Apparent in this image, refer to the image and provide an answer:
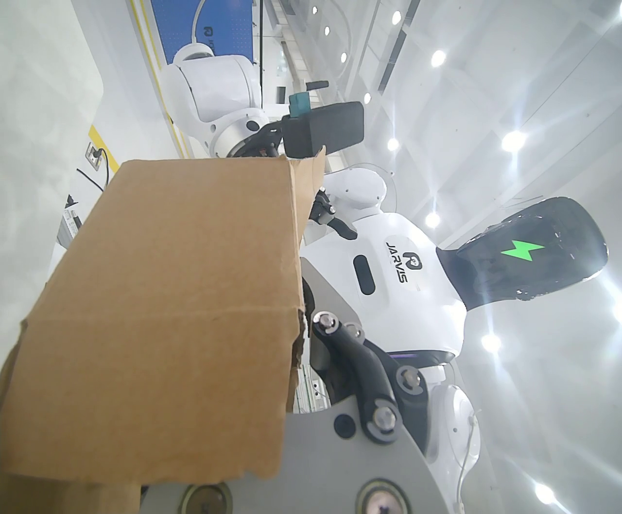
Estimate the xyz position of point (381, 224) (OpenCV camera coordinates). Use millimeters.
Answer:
(152, -68, 422)

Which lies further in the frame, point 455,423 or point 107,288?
point 455,423

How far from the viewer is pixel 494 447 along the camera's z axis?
3.615 meters

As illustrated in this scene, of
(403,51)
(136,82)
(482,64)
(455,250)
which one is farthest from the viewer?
(403,51)

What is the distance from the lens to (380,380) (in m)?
0.065

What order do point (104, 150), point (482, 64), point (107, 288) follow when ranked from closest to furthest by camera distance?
point (107, 288)
point (104, 150)
point (482, 64)

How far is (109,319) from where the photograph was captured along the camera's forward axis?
5.6cm

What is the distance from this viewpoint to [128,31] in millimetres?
1770

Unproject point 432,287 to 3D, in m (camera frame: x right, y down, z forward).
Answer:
(0.214, 0.042, 0.363)

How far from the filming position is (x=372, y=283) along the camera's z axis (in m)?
0.369

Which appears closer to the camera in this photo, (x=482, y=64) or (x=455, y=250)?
(x=455, y=250)

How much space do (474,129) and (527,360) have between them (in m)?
3.667

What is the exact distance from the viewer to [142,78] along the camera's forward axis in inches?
81.35

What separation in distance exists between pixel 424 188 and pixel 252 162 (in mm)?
5279

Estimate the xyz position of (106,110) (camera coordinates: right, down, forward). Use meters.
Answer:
(-1.294, -1.017, 1.466)

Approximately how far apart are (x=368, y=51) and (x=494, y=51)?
2.769m

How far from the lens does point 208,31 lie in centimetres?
218.0

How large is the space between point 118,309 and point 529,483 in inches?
231.99

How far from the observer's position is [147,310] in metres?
0.058

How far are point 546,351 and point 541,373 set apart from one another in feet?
1.130

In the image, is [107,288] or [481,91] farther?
[481,91]

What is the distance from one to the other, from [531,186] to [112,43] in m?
5.253

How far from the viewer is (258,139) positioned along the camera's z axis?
23.8 centimetres
